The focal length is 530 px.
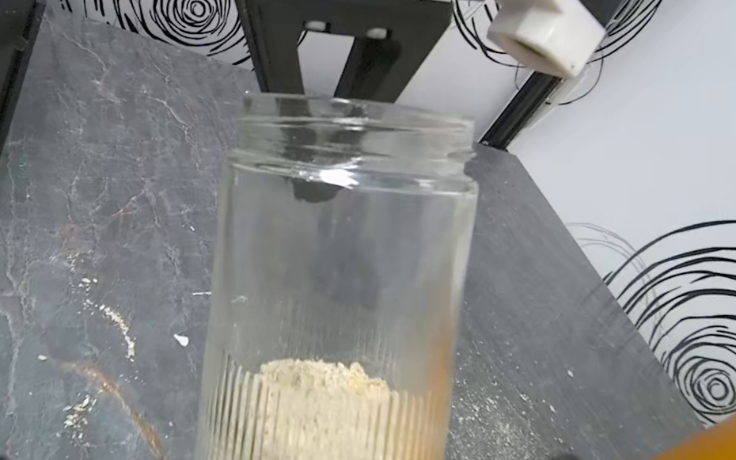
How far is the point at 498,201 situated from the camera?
2.450ft

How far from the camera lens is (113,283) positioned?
1.134 ft

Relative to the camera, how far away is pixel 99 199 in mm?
382

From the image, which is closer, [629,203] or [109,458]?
[109,458]

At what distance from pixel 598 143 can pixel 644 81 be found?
0.319ft

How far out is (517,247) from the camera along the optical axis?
27.18 inches

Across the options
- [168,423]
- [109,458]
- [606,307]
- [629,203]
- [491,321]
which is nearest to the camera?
[109,458]

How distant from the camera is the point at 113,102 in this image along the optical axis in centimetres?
46.0

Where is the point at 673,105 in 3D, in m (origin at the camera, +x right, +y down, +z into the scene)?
(0.394, -0.158, 0.762)

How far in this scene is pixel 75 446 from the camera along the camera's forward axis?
0.902 feet

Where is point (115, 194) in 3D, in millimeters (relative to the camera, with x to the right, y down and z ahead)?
(-202, -26, 394)

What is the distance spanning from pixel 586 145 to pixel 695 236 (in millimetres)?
194

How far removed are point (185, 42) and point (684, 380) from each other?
0.718 metres

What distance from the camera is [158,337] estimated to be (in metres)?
0.342

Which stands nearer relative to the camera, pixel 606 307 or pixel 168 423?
pixel 168 423

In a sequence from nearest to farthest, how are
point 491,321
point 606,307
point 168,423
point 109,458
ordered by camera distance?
point 109,458
point 168,423
point 491,321
point 606,307

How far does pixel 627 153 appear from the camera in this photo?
0.798 meters

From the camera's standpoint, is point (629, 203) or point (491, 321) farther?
point (629, 203)

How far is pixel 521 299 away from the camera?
24.23 inches

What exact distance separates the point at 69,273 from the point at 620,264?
0.694 m

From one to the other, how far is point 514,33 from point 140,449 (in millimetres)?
274

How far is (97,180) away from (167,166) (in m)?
0.066

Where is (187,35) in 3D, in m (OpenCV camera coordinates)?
(-0.237, -0.238, 0.647)
